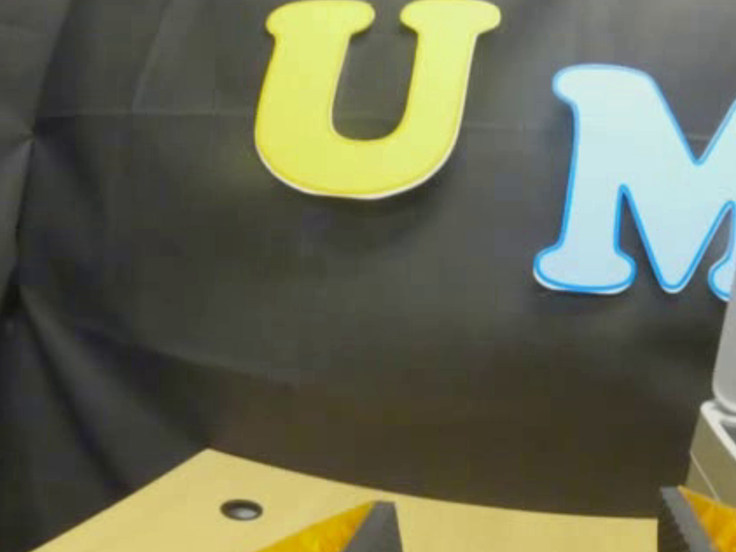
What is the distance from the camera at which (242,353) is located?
2.505 feet

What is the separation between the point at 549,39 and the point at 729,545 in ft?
2.28

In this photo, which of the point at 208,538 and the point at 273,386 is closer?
the point at 208,538

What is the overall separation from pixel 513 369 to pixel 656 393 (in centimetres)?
18.6

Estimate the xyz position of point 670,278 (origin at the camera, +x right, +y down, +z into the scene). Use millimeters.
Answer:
(358, 6, 595)

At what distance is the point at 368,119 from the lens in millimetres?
697

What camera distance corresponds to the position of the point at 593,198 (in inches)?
24.21

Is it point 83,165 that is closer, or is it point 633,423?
point 633,423

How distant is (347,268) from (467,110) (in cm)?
27.0

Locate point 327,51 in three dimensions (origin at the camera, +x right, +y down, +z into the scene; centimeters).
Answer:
(-6.9, -33.9, 70.2)

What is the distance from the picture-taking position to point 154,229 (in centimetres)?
79.4

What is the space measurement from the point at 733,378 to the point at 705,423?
6.3 cm

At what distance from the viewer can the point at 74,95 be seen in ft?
2.77

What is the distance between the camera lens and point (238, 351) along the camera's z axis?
0.77 meters

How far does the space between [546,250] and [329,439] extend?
1.337ft

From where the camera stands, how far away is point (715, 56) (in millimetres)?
565

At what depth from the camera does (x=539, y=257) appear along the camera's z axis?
2.099ft

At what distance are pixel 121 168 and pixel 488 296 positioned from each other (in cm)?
60.2

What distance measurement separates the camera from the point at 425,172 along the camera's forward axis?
66.9 cm

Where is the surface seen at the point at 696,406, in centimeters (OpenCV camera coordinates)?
(40.2, 19.5, 59.7)
